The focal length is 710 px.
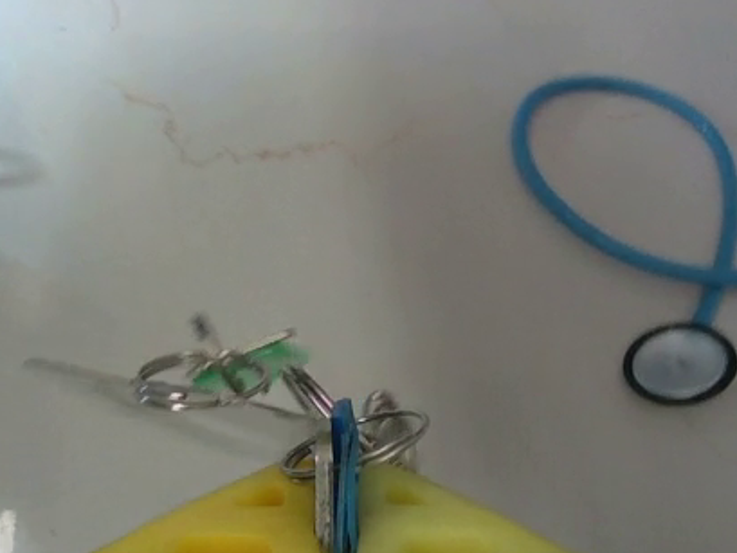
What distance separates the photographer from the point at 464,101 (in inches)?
16.49

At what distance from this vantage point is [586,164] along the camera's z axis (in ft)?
1.31

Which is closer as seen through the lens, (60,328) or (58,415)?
(58,415)

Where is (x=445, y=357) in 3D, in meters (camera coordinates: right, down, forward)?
(0.035, 0.037, 0.327)

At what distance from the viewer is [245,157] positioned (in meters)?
0.38

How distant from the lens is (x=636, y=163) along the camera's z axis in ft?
1.32

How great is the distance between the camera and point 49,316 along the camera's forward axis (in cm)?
32.2

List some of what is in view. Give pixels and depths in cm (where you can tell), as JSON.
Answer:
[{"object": "stethoscope", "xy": [655, 222], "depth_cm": 37.8}, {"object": "keyring", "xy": [218, 371]}, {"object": "blue-headed key", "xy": [345, 460], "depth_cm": 8.2}, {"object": "table", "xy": [348, 51], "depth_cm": 43.6}]

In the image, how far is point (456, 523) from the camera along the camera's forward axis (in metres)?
0.08

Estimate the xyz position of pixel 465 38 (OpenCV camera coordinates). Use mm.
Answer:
(62, -152, 450)

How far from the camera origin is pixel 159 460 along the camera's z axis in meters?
0.29

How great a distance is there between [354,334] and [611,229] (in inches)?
5.86

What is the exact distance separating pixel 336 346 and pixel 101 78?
22.4cm

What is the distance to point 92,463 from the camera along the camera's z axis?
0.29m

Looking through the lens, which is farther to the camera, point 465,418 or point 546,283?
point 546,283

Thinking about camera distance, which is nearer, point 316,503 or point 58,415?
point 316,503

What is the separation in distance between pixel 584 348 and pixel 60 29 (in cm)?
36.3

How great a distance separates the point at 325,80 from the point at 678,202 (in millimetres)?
210
